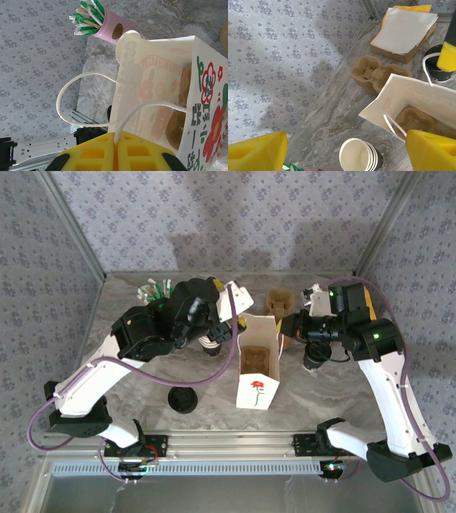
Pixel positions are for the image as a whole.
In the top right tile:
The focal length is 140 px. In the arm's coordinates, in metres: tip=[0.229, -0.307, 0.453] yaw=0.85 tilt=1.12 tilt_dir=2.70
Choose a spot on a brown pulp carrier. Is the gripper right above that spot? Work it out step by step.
Brown pulp carrier: at (414, 120)
Going straight down, the gripper lands at: (419, 170)
Error right in the picture ≈ 0.026 m (measured parallel to the ground, though from here the point appears left of the landing spot)
Error up in the picture ≈ 0.136 m
Picture right, in the arm's axes = (cos(yaw), sin(yaw)) = (cos(0.85), sin(0.85)) = (0.660, 0.751)
Picture up, in the arm's axes = (-sin(yaw), cos(yaw)) = (-0.751, 0.660)
Move = error right × picture right + error up × picture up = 0.026 × (0.660, 0.751) + 0.136 × (-0.751, 0.660) = (-0.085, 0.109) m
Goal = tip + move = (0.229, -0.307) + (-0.085, 0.109) = (0.144, -0.198) m
Distance to move = √((-0.085)² + 0.109²) = 0.138 m
Lined up (within 0.02 m)? 0.138 ≥ 0.02, so no
